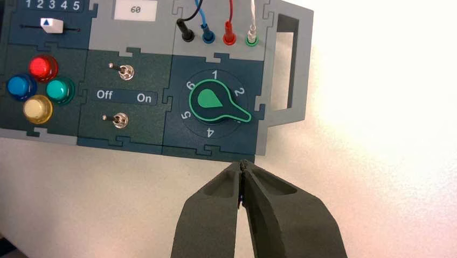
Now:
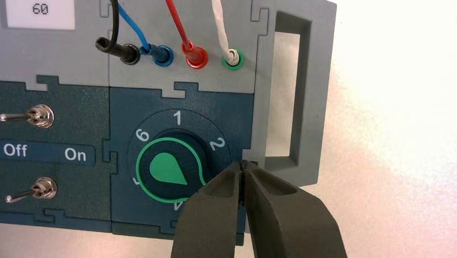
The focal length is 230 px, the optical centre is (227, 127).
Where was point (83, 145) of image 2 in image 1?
[150, 92]
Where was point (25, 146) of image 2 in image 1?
[111, 92]
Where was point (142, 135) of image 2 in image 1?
[190, 85]
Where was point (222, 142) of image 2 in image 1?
[242, 90]
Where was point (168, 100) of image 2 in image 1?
[210, 64]
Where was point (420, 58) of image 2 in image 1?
[379, 58]
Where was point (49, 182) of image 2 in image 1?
[124, 116]
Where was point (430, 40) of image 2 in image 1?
[385, 46]
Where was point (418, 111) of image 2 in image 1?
[381, 95]
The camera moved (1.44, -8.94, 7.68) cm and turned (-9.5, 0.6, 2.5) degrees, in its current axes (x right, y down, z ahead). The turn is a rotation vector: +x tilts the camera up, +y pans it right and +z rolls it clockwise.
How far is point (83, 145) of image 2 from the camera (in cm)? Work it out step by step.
In image 1: (150, 92)
Lens distortion: small
Without the rotation = (150, 92) rotated by (9.5, -0.6, -2.5) degrees = (142, 55)
Shift in y = 55 - 145 = -90 px
Pixels from centre = 55 - 127 = -72 px
Depth = (focal length × move down - pixels from centre × move ahead) / shift = (230 × (-8.94) - (-72) × 7.68) / (-90) = (-2056.2 - (-552.96)) / (-90) = -1503.24 / (-90) = 16.7 cm
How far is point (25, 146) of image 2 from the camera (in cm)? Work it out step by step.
In image 1: (111, 92)
Lens distortion: small
Without the rotation = (111, 92) rotated by (9.5, -0.6, -2.5) degrees = (101, 57)
Shift in y = 57 - 146 = -89 px
Pixels from centre = 57 - 127 = -70 px
Depth = (focal length × move down - pixels from centre × move ahead) / shift = (230 × (-8.94) - (-70) × 7.68) / (-89) = (-2056.2 - (-537.6)) / (-89) = -1518.6 / (-89) = 17.1 cm
